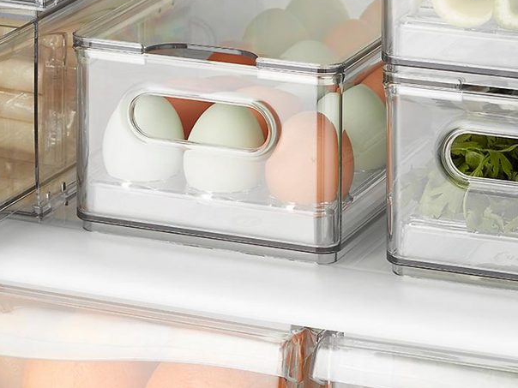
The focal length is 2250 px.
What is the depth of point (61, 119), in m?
1.422
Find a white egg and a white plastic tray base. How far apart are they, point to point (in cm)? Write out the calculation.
White egg: pixel (223, 164), depth ≈ 133.0 cm
White plastic tray base: pixel (237, 213), depth ≈ 134.0 cm
Gap across the image ≈ 3.2 cm
Depth gap = 134.0 - 133.0 = 1.0 cm
Total distance = sqrt(gap across the image^2 + depth gap^2) = sqrt(3.2^2 + 1.0^2) = 3.4 cm
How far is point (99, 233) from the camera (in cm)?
138.9
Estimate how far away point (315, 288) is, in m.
1.314
